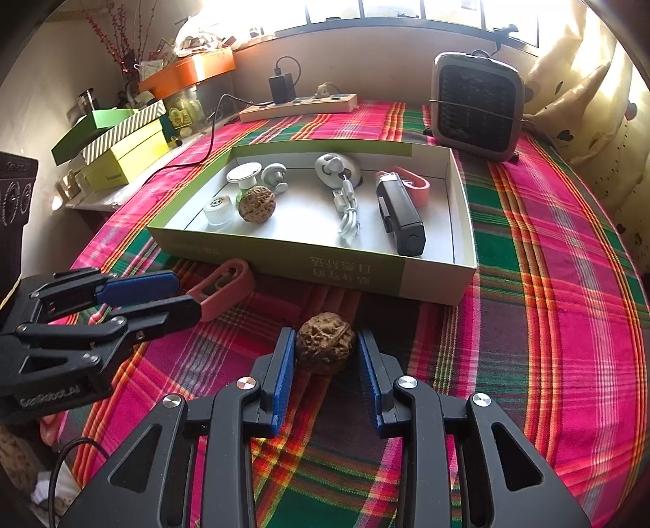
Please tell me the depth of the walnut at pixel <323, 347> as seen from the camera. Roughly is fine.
The walnut at pixel <323, 347> sits about 0.11 m away.

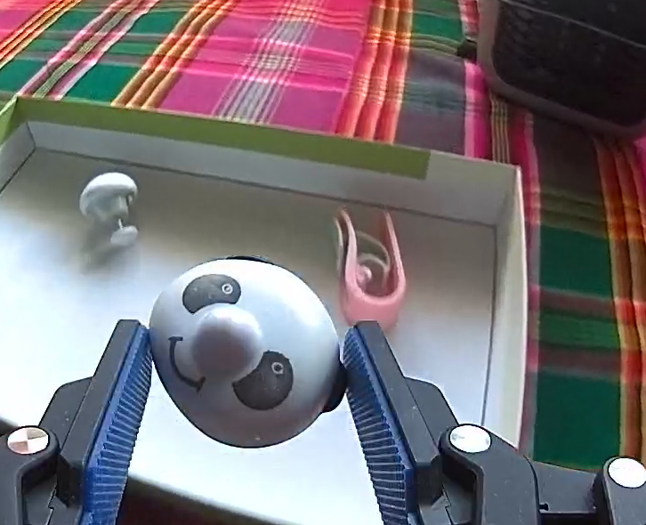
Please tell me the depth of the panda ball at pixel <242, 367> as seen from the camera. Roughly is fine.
The panda ball at pixel <242, 367> sits about 0.11 m away.

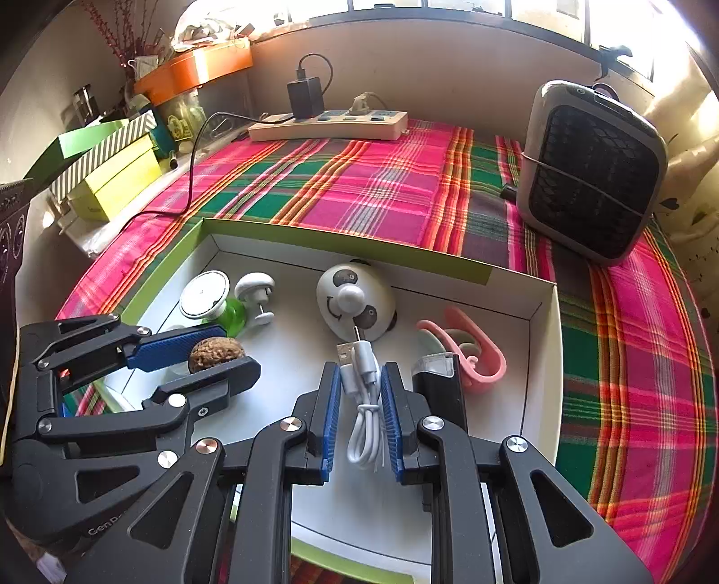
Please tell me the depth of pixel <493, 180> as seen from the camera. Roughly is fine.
Pixel <493, 180> sits about 0.25 m away.

